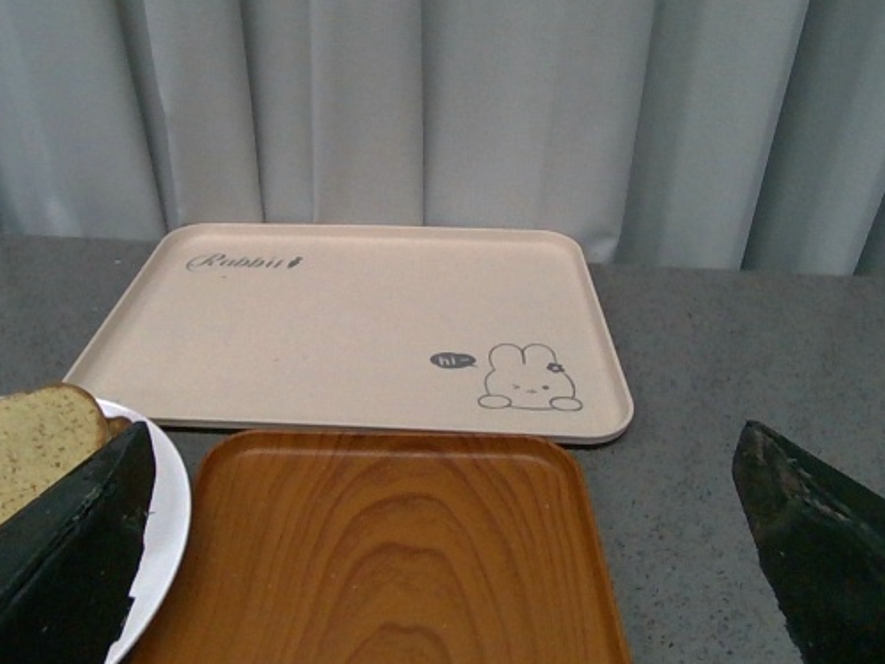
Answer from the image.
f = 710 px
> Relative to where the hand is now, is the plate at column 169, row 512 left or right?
Left.
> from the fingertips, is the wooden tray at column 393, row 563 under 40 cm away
Yes.
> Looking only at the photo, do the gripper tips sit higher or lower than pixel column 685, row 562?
Higher.
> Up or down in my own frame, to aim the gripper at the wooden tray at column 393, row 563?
Down.
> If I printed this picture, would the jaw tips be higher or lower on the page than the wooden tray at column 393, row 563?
Higher.
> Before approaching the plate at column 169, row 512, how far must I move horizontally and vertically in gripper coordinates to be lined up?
11.2 cm left, 21.0 cm down.
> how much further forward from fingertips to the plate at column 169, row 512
About 17.3 cm.
